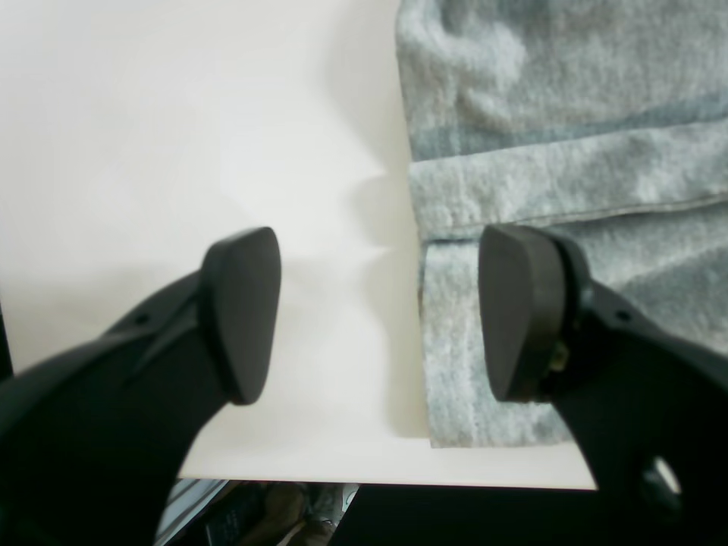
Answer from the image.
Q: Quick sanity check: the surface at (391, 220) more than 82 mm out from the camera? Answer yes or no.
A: yes
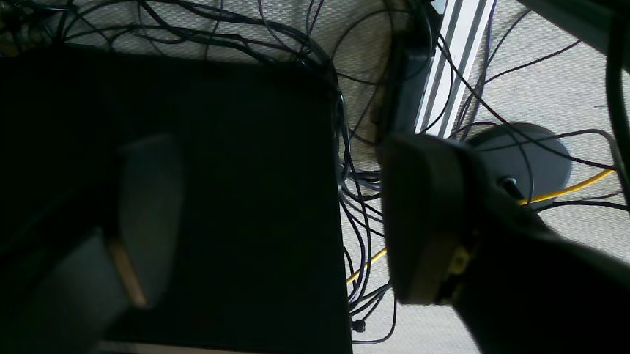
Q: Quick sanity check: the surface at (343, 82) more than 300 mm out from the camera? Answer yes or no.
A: yes
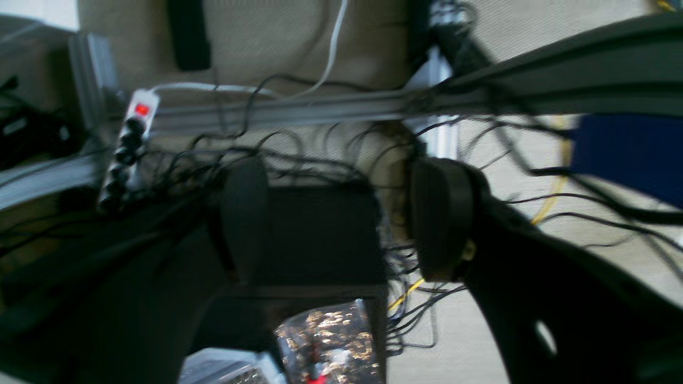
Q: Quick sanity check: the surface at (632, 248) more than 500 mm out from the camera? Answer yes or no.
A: yes
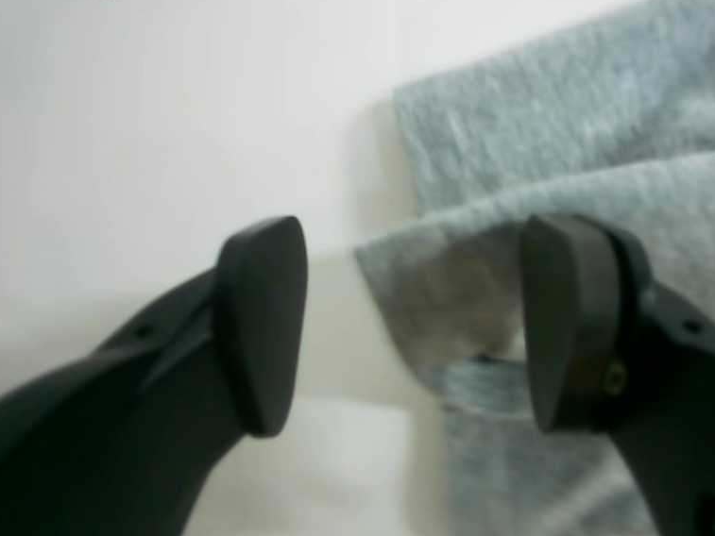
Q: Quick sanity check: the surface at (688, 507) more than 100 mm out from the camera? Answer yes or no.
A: no
